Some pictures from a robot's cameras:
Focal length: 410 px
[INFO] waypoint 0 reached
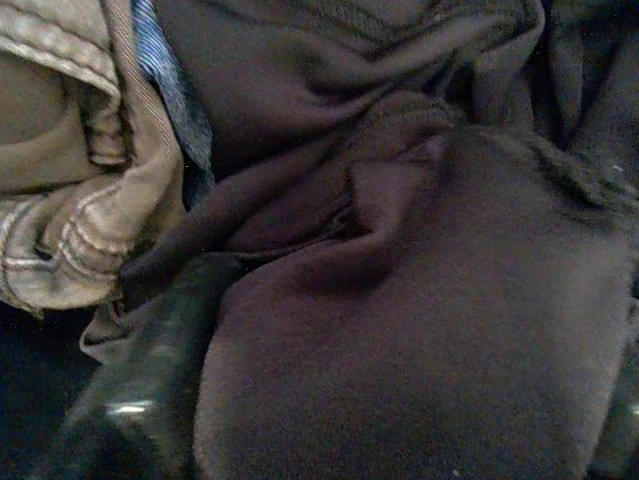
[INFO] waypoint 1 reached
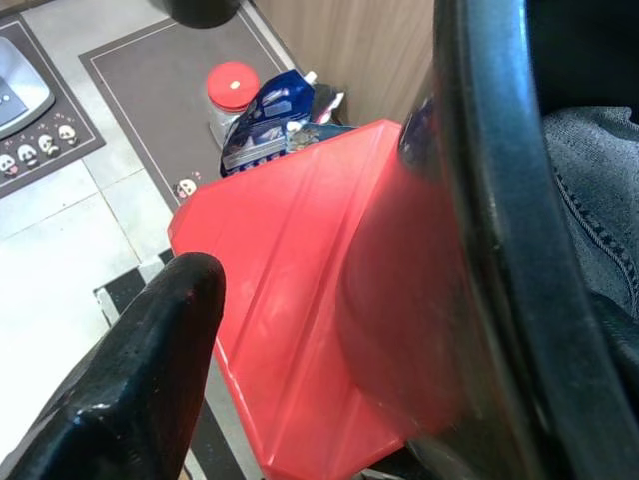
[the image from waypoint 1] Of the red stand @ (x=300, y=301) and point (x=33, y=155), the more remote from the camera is point (x=33, y=155).
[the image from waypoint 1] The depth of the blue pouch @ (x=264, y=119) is 790 millimetres.
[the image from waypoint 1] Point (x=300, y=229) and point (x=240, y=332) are 100 millimetres apart.
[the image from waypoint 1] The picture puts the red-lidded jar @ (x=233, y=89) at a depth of 819 millimetres.
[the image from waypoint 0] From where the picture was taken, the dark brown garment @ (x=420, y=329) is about 57 millimetres away.
